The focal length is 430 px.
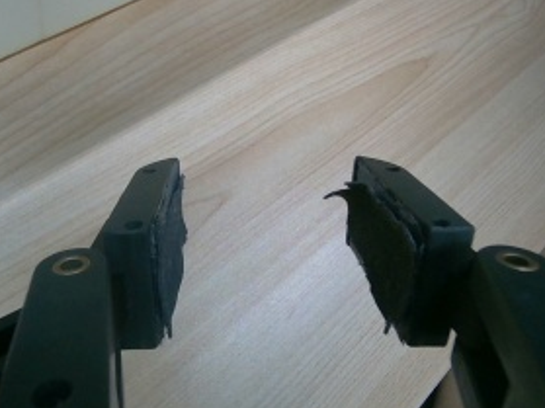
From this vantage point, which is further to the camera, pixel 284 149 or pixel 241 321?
pixel 284 149

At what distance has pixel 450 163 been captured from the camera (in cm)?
22.8

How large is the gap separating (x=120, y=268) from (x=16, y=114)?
0.332ft

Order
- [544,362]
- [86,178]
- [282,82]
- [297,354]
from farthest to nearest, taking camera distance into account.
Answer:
[282,82] → [297,354] → [86,178] → [544,362]

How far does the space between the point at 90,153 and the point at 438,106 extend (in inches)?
7.01

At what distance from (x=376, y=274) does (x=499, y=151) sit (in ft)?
0.599

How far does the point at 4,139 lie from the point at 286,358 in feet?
0.436

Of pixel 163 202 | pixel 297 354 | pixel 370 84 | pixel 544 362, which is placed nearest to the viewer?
pixel 544 362

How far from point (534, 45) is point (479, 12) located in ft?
0.151

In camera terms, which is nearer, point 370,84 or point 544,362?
point 544,362

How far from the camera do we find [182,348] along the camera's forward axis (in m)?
0.154

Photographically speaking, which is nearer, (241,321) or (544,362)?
(544,362)

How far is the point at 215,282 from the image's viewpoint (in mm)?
164

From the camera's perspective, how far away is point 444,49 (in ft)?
0.799

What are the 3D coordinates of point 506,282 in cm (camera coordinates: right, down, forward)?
(3.7, 1.3, 7.1)

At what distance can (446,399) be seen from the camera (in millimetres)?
227

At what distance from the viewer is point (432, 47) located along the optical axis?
0.240 meters

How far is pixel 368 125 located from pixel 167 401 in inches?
5.90

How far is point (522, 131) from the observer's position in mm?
257

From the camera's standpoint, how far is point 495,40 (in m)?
0.264

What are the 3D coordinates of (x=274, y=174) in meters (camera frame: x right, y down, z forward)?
(0.000, -0.013, 0.183)

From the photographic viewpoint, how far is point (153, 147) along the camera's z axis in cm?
16.3

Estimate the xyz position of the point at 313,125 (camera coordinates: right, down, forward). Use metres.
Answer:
(0.018, -0.036, 0.197)
